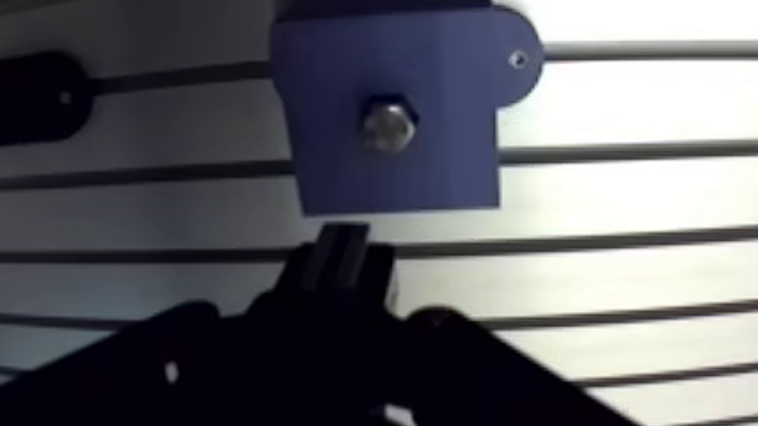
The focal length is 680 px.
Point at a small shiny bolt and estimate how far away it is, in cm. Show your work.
Position in the image: (387, 121)
Edges: (363, 126), (414, 126)
Apparent size = 414 − 363 = 51 px
Real size ≈ 1.7 cm
Depth = focal length × real size ÷ apparent size = 680 × 1.7 ÷ 51 = 22.7 cm
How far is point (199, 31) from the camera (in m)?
0.287
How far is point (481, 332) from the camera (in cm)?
12.4
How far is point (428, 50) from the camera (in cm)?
22.1
